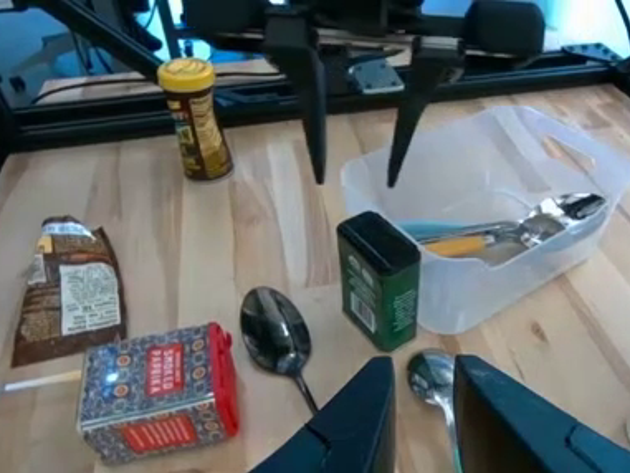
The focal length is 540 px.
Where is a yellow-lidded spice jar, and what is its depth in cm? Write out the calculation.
Position in the image: (184, 75)
Opposite edges: (182, 59), (212, 179)
Apparent size = √((212 - 182)² + (179 - 59)²) = 124 px
Real size ≈ 11.1 cm
Depth = focal length × real size / apparent size = 540 × 11.1 / 124 = 48.3 cm
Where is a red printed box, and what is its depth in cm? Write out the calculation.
Position in the image: (159, 407)
Opposite edges: (145, 337), (167, 451)
Apparent size = √((167 - 145)² + (451 - 337)²) = 116 px
Real size ≈ 7.0 cm
Depth = focal length × real size / apparent size = 540 × 7.0 / 116 = 32.6 cm
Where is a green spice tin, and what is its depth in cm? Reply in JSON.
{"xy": [379, 255], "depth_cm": 33.3}
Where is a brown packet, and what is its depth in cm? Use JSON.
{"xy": [71, 321], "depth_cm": 39.4}
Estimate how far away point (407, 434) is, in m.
0.338
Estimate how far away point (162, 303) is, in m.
0.419
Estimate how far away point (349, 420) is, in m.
0.076
